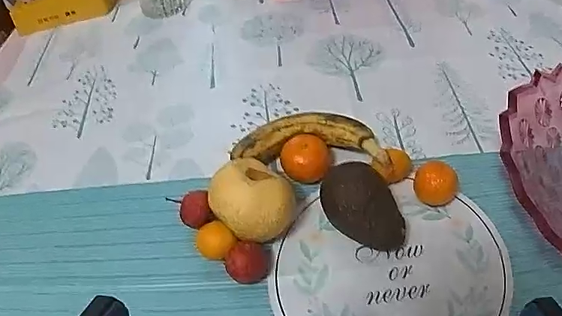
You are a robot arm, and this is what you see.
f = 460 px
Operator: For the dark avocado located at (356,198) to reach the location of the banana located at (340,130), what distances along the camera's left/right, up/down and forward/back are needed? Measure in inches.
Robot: left: 0.4 inches, up: 2.3 inches, forward: 2.9 inches
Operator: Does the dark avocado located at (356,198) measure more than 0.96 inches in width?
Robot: yes
